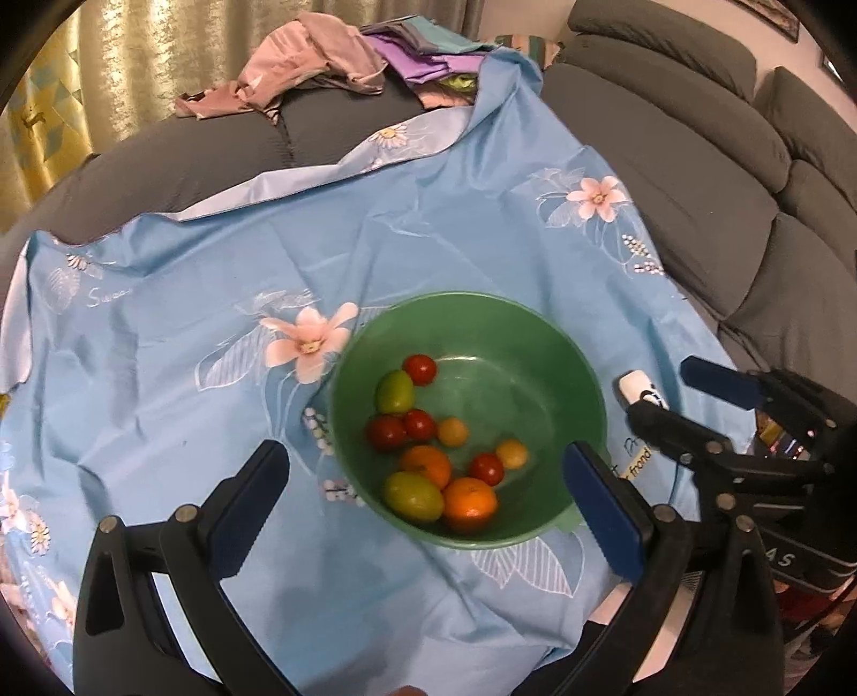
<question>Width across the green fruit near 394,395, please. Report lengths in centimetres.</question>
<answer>approx. 3.3 centimetres</answer>
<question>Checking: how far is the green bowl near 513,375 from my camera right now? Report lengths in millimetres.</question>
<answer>approx. 309 millimetres</answer>
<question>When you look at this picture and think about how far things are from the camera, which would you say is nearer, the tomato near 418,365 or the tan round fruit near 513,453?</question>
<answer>the tan round fruit</answer>
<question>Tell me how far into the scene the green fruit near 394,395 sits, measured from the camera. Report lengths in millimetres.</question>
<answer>approx. 273 millimetres</answer>
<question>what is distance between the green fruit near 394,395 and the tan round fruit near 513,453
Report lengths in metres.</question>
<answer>approx. 0.110 metres</answer>
